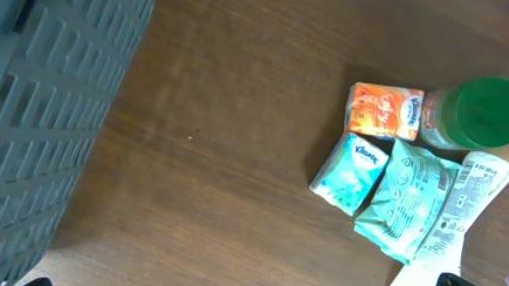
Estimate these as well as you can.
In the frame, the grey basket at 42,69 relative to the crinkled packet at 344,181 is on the left.
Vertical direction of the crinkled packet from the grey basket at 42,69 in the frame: down
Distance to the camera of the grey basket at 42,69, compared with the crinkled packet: closer.
